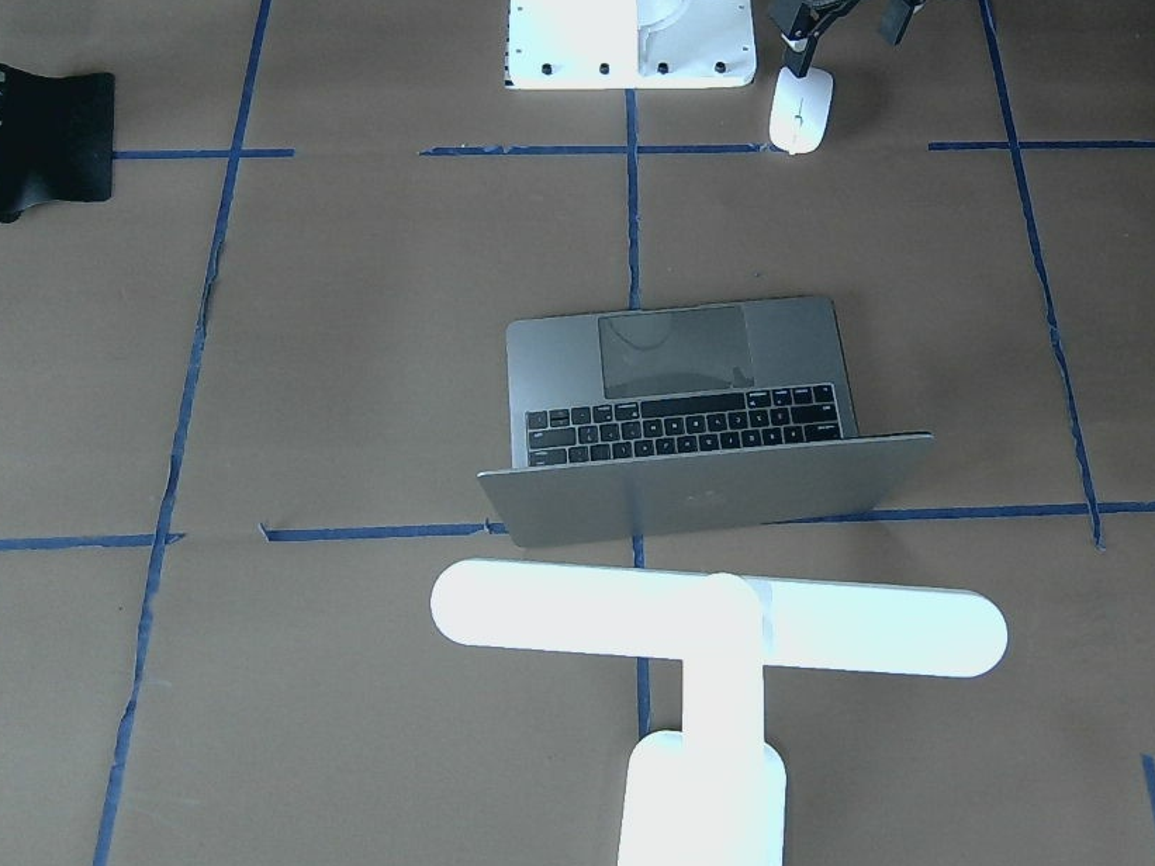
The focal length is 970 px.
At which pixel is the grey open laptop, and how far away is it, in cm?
(588, 442), 85.2 cm
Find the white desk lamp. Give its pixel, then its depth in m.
(702, 817), 0.423 m
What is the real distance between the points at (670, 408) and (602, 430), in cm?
6.5
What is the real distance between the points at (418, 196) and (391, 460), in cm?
28.0
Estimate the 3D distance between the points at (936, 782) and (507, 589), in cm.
44.8
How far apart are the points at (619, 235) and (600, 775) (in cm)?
50.0
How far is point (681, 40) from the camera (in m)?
1.041
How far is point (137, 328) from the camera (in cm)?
89.0
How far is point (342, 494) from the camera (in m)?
0.838
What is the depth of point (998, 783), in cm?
76.1
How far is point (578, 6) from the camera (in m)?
1.037
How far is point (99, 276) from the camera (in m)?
0.914
